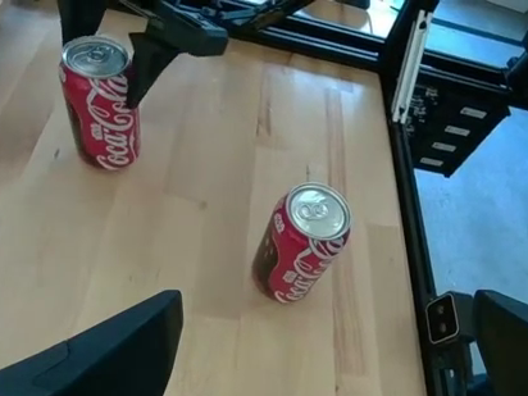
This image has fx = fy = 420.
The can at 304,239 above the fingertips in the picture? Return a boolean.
True
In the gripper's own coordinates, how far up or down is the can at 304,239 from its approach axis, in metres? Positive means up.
-0.058
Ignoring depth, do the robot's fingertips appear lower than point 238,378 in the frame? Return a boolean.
False
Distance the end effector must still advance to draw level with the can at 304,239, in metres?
0.206
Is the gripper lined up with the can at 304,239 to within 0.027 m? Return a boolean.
False
